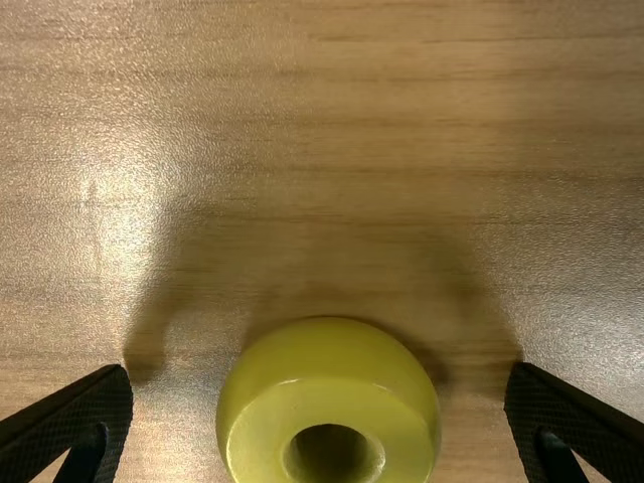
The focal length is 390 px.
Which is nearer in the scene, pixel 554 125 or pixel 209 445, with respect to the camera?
pixel 554 125

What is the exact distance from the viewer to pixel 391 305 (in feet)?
0.290

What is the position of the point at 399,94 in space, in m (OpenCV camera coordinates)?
(0.016, -0.028, 0.072)

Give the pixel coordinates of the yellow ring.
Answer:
(331,367)

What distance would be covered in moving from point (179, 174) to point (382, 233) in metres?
0.043

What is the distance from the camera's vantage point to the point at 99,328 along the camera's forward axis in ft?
0.307

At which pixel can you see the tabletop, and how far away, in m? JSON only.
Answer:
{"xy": [322, 201], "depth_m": 0.080}

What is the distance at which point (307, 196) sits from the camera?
0.080m

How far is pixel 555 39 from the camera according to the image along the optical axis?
0.223ft

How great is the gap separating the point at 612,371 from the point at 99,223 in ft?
0.406

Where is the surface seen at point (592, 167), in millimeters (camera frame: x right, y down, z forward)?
(54, -15, 76)

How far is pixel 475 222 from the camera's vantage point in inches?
3.17

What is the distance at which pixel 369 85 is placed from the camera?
2.82 inches

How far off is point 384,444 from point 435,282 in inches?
1.38

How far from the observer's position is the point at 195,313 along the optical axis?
0.091m

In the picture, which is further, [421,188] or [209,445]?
[209,445]

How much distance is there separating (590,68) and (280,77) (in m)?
0.056

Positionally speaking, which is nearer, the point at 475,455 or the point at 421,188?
the point at 421,188

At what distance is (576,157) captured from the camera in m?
0.075
